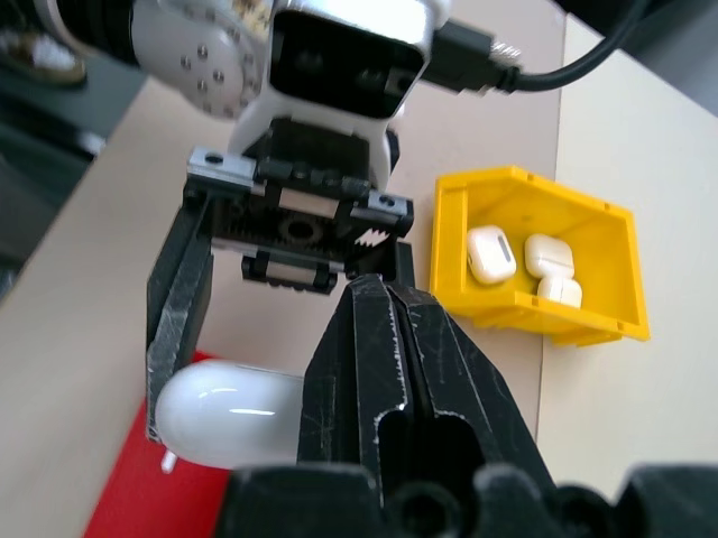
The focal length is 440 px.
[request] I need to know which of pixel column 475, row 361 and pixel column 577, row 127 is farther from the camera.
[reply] Pixel column 577, row 127 is more distant.
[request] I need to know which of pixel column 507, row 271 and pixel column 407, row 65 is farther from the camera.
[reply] Pixel column 507, row 271 is more distant.
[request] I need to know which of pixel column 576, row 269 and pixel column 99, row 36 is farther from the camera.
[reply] Pixel column 576, row 269 is more distant.
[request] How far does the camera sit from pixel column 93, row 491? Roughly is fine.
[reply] About 244 millimetres.
